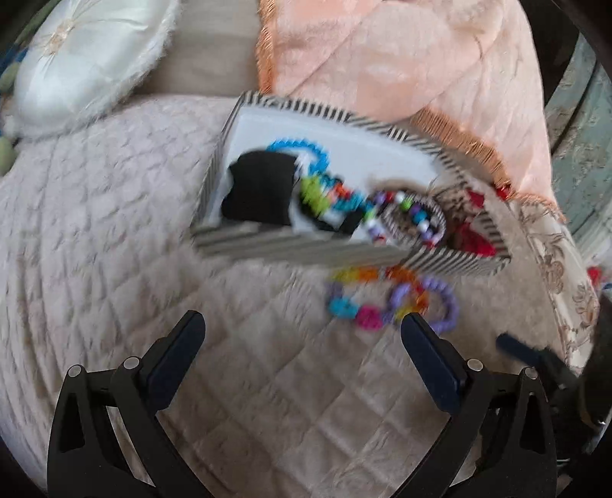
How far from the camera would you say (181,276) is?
0.137m

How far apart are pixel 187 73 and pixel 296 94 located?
0.727 ft

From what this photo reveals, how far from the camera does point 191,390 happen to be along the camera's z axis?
0.323 ft

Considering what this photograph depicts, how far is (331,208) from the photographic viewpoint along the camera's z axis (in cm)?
20.4

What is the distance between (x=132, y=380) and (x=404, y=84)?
18.41 inches

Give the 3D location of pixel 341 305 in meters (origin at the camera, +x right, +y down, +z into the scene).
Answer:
(0.025, 0.035, 0.150)

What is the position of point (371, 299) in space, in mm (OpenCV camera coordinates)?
(50, 35, 165)

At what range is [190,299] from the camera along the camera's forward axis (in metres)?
0.130

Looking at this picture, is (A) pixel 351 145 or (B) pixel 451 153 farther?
(B) pixel 451 153

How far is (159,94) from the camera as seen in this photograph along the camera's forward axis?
318mm

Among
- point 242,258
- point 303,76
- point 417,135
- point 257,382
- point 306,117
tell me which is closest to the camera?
point 257,382

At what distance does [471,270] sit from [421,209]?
88 mm

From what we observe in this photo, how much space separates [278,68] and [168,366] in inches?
16.41

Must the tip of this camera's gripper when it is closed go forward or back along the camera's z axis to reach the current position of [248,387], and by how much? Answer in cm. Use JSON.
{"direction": "back", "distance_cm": 2.2}

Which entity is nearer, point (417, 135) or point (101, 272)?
point (101, 272)

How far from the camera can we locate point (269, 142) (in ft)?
0.799

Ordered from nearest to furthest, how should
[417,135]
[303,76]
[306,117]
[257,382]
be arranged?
[257,382] → [306,117] → [303,76] → [417,135]

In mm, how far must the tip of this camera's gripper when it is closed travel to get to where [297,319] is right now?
14

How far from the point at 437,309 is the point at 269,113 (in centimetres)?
29.8

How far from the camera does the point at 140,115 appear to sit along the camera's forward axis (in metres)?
0.239

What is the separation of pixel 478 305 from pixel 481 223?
0.417ft

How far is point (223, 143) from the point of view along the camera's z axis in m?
0.186

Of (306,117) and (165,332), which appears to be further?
(306,117)

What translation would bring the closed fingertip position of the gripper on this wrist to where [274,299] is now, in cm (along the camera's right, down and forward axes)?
(-1.7, -0.4, 1.5)

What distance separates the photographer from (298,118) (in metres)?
0.282

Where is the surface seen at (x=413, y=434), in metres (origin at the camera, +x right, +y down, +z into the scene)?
(0.072, 0.119, 0.106)

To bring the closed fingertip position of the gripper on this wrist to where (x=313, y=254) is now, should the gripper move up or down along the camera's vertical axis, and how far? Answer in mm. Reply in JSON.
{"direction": "up", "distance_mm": 32}
